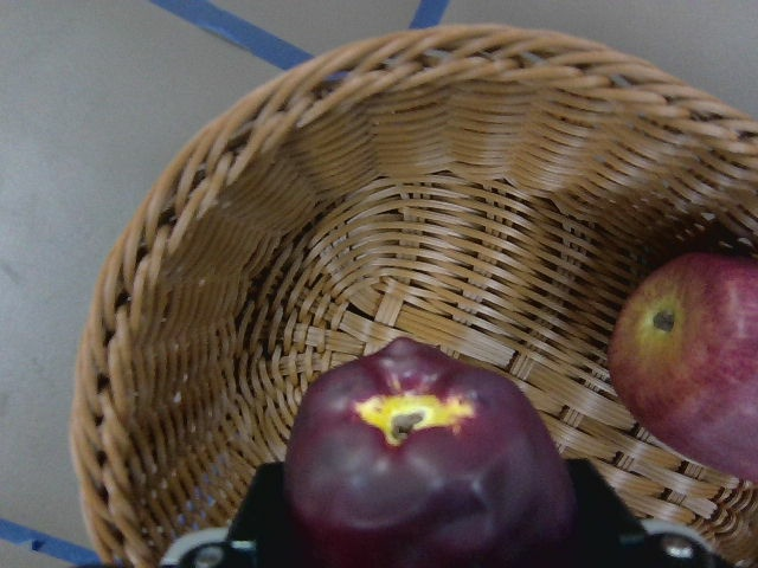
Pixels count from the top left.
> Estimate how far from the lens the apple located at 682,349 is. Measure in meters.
0.174
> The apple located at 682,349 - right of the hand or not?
yep
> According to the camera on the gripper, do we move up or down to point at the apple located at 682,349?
up
